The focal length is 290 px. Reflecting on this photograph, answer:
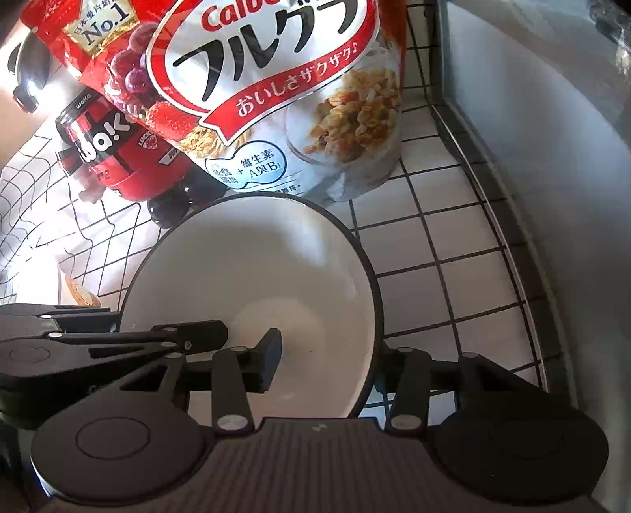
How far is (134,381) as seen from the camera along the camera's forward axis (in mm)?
68

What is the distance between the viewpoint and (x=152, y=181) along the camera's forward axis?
19.6cm

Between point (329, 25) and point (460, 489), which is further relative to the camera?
point (329, 25)

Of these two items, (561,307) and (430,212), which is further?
(430,212)

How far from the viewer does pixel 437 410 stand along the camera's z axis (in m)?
0.135

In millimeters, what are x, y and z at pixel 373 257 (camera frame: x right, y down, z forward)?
(35, -7, 194)

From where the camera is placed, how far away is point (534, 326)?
14.5cm

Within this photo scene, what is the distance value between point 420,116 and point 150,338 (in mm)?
270

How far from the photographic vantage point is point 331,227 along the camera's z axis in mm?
122

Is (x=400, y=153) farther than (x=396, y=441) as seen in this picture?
Yes

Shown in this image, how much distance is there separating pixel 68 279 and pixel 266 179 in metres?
0.197

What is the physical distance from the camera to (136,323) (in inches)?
5.17

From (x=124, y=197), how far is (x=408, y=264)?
23.1 centimetres

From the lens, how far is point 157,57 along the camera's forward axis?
4.29 inches

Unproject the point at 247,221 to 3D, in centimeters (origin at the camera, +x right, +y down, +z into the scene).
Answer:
(-3.8, -2.4, 14.7)

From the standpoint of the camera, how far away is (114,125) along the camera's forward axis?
0.483ft

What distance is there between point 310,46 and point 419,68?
0.376 feet

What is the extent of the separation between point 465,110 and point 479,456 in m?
0.205

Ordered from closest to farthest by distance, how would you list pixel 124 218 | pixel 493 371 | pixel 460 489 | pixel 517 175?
pixel 460 489 → pixel 493 371 → pixel 517 175 → pixel 124 218

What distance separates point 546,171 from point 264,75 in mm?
152

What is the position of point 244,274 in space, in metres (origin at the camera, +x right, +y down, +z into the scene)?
(-0.043, 0.003, 0.161)

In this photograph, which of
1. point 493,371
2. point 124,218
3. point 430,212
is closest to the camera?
point 493,371

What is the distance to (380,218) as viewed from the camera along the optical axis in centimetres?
20.5
